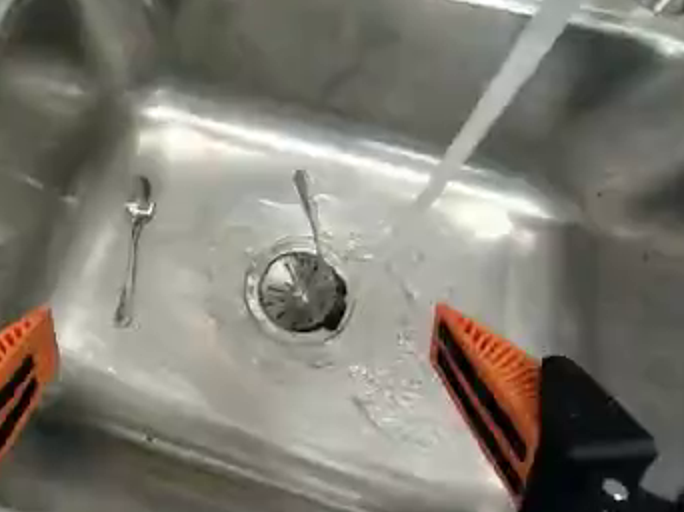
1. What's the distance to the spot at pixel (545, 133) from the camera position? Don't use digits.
Four hundred seventy-four millimetres
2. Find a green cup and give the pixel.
No green cup visible
